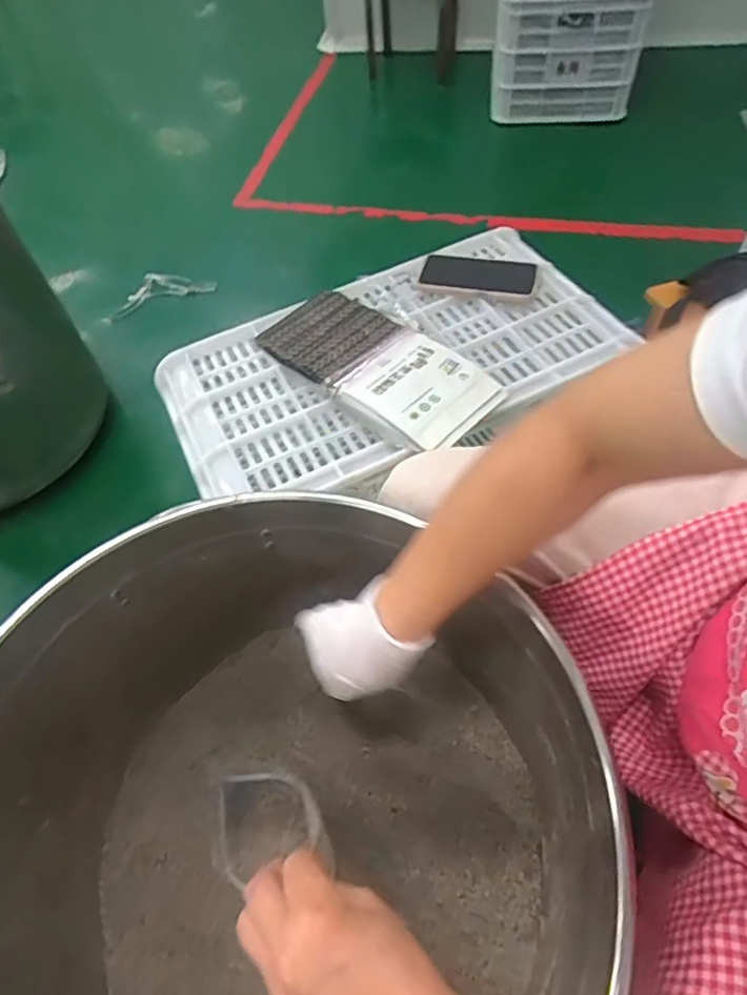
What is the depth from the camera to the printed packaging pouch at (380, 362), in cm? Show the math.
Edge pixels: (295, 309), (472, 428)
Actual size across the view ≈ 26.8 cm
Size in the image = √((472 − 295)² + (428 − 309)²) = 213 px
Focal length ≈ 590 px
Distance = focal length × actual size / size in the image = 590 × 26.8 / 213 = 74.2 cm
